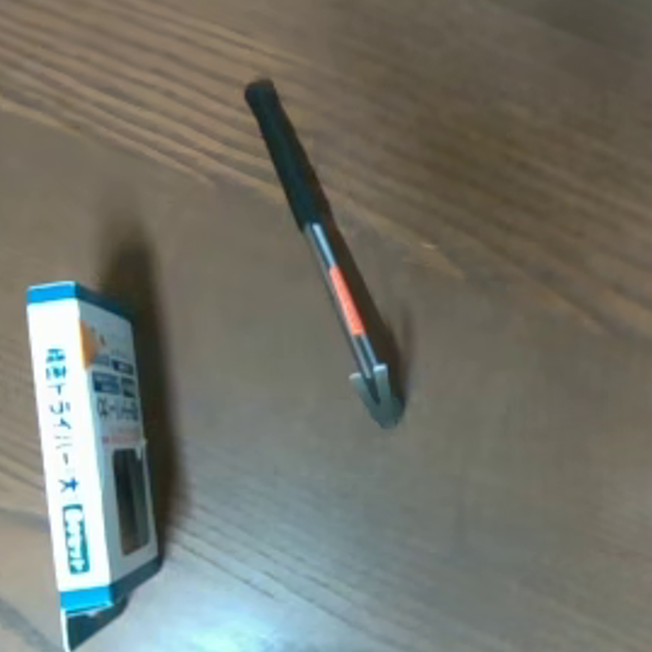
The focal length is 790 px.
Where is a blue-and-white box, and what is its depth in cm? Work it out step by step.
Position in the image: (78, 323)
Edges: (76, 285), (111, 606)
Apparent size = sqrt((111 - 76)^2 + (606 - 285)^2) = 323 px
Real size ≈ 13.0 cm
Depth = focal length * real size / apparent size = 790 * 13.0 / 323 = 31.8 cm
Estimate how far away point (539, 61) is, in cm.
40.8
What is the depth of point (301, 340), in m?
0.397
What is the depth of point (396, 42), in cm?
41.0
